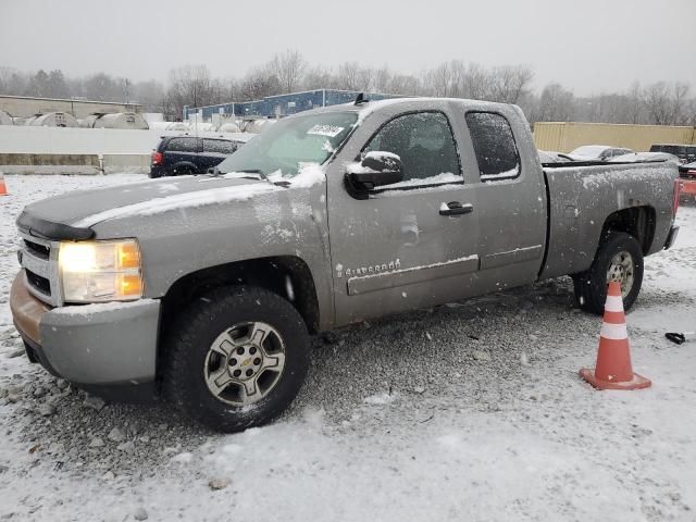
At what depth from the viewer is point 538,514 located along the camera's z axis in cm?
230

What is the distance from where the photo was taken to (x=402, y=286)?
339cm

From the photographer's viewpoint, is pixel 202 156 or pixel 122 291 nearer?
pixel 122 291

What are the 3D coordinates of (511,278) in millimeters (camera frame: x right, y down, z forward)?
(1220, 134, 4027)

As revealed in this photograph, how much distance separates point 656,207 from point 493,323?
188 cm

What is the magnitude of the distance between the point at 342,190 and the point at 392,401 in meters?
1.33

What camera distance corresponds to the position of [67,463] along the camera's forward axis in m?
2.70

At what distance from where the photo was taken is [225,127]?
132ft

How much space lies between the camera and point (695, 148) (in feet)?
62.4

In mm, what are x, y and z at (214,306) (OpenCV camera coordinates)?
(-678, 230, 2748)

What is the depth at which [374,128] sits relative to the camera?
337cm

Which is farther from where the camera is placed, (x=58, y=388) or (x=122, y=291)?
(x=58, y=388)

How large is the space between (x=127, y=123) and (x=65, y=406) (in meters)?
38.6

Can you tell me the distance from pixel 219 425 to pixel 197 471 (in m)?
0.27

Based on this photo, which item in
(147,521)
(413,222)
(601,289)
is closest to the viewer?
(147,521)

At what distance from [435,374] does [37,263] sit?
2506 millimetres

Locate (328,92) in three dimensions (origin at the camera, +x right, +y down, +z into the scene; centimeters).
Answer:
(-176, -1554, 4997)

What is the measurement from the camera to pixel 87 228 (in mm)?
2490

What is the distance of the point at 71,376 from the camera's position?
8.39ft

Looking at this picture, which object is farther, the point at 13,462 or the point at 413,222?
the point at 413,222

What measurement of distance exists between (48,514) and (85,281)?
1021mm

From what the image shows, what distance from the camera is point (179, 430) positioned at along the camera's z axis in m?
3.00

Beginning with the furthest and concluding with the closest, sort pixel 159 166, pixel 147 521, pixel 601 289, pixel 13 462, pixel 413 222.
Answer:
pixel 159 166
pixel 601 289
pixel 413 222
pixel 13 462
pixel 147 521
